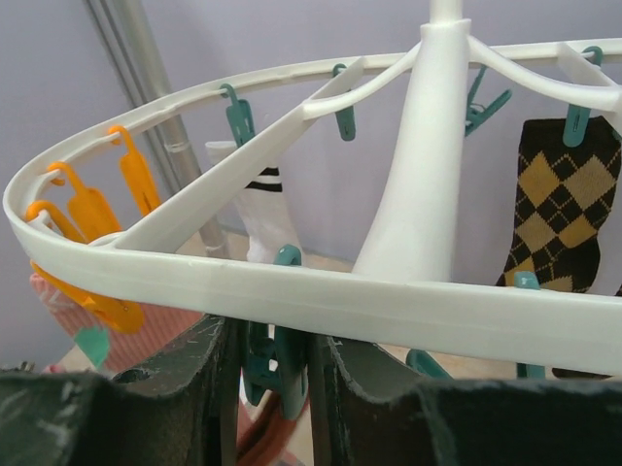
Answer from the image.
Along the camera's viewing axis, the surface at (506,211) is 55 cm out.
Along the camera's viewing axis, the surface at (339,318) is 10 cm out.
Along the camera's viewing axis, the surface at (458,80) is 19 cm out.
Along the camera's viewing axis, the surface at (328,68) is 35 cm out.
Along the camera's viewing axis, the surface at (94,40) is 66 cm out.
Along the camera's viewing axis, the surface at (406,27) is 47 cm out.
